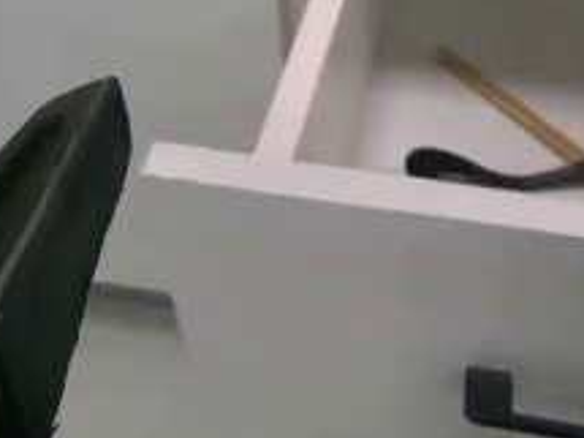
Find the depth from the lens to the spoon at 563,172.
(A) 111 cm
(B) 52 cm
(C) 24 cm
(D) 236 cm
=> (B)
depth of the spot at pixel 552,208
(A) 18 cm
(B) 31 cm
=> (B)
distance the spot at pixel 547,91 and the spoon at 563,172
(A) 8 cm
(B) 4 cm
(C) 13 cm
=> (A)
